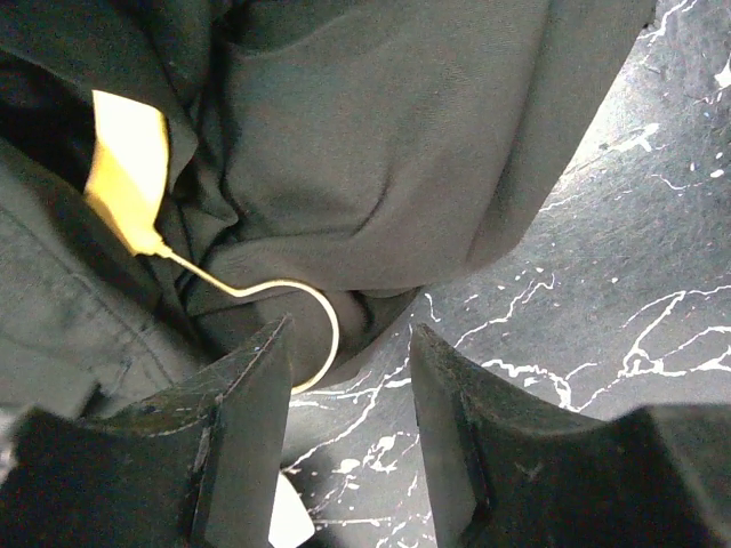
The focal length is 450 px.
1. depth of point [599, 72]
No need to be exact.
0.16 m
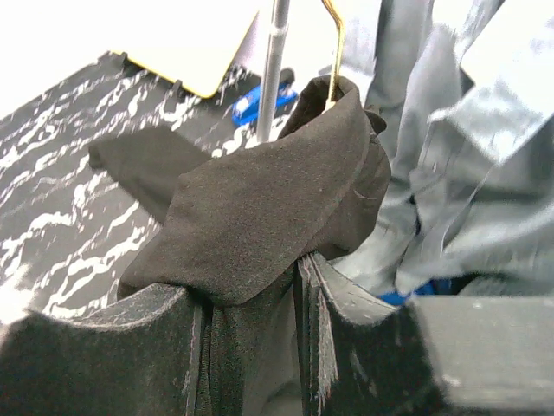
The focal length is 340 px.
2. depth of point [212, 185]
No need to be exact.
0.11 m
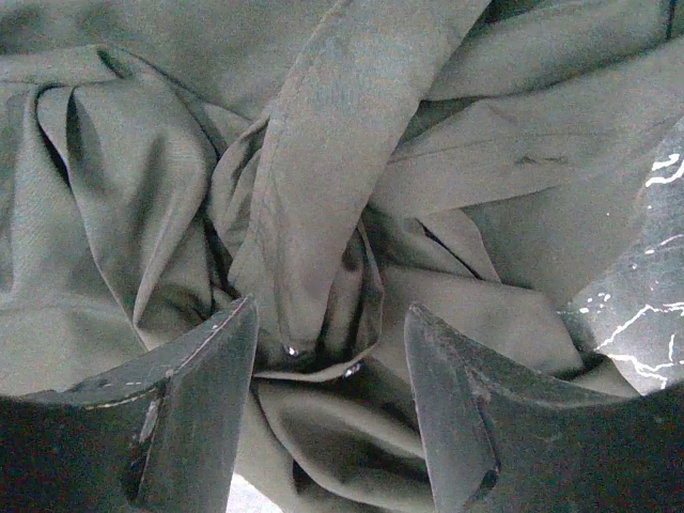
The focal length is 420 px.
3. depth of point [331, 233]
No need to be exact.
0.17 m
